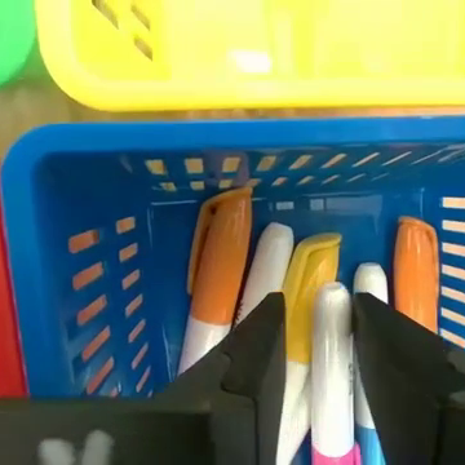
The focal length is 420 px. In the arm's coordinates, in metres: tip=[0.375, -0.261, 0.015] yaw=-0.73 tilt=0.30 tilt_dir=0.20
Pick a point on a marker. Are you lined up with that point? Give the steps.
Marker: pixel (331, 375)
Spot straight below the gripper: (319, 306)
Offset right in the picture ≈ 0.003 m
Offset up in the picture ≈ -0.017 m
Picture right, in the arm's axes = (cos(yaw), sin(yaw)) = (cos(-0.73), sin(-0.73)) = (0.745, -0.667)
Picture up, in the arm's axes = (-sin(yaw), cos(yaw)) = (0.667, 0.745)
Move = offset right × picture right + offset up × picture up = 0.003 × (0.745, -0.667) + (-0.017) × (0.667, 0.745) = (-0.009, -0.015) m
New position = tip + move = (0.375, -0.261) + (-0.009, -0.015) = (0.366, -0.276) m
Distance to move = √((-0.009)² + (-0.015)²) = 0.017 m
Lined up (within 0.02 m)? 0.017 < 0.02, so yes
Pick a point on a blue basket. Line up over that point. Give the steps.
Blue basket: pixel (58, 168)
Spot straight below the gripper: (319, 306)
Offset right in the picture ≈ -0.052 m
Offset up in the picture ≈ 0.034 m
Picture right, in the arm's axes = (cos(yaw), sin(yaw)) = (cos(-0.73), sin(-0.73)) = (0.745, -0.667)
Picture up, in the arm's axes = (-sin(yaw), cos(yaw)) = (0.667, 0.745)
Move = offset right × picture right + offset up × picture up = -0.052 × (0.745, -0.667) + 0.034 × (0.667, 0.745) = (-0.016, 0.060) m
New position = tip + move = (0.375, -0.261) + (-0.016, 0.060) = (0.359, -0.201) m
Distance to move = √((-0.016)² + 0.060²) = 0.062 m
Lined up before moving (within 0.02 m)? 0.062 ≥ 0.02, so no
